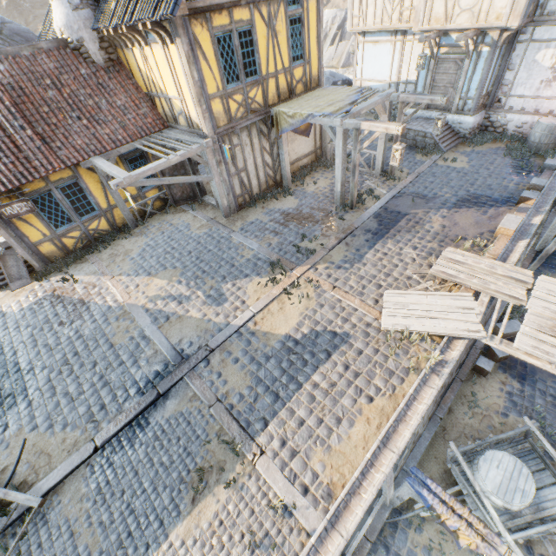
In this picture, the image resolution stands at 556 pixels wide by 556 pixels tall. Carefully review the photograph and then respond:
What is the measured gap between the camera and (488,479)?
5629 mm

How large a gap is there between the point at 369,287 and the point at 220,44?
26.6 ft

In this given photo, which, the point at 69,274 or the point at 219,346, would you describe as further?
the point at 69,274

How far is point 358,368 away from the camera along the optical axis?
602 centimetres

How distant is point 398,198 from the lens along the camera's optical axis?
34.1 feet

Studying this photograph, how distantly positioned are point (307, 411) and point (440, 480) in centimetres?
459

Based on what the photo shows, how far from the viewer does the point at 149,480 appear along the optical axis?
5.09 metres

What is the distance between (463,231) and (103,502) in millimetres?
11046

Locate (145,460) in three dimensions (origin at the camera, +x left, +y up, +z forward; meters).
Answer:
(2.54, -3.51, 5.33)

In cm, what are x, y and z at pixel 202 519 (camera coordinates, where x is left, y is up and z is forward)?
(125, -400, 461)

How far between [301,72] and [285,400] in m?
11.2

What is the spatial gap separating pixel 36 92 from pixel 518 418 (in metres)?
17.5

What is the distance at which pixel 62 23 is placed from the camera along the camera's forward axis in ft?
29.3

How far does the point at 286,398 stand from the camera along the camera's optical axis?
578 centimetres

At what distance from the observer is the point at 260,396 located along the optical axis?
588 centimetres

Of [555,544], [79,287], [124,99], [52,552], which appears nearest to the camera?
[52,552]

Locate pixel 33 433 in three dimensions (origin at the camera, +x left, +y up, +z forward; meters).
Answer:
(5.24, -3.34, 5.95)

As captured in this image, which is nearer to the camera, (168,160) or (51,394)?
(51,394)

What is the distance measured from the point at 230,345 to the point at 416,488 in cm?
454

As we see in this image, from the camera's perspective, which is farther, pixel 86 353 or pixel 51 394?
pixel 86 353

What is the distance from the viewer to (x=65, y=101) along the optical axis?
30.2 ft

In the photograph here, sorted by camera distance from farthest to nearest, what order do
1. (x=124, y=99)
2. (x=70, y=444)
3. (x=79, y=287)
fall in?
(x=124, y=99), (x=79, y=287), (x=70, y=444)

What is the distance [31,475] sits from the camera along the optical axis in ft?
17.7
